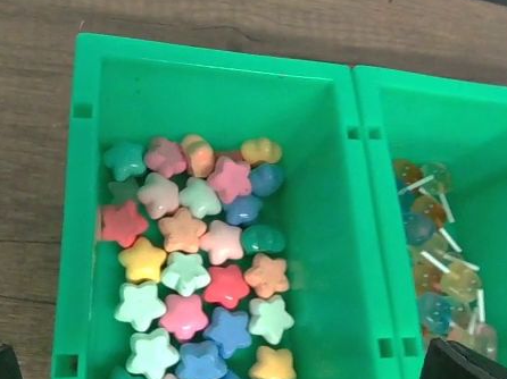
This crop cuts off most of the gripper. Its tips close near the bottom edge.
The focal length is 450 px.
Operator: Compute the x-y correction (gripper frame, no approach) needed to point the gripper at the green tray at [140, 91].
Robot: left by 1.4 in; up by 1.4 in
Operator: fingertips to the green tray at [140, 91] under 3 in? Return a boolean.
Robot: false
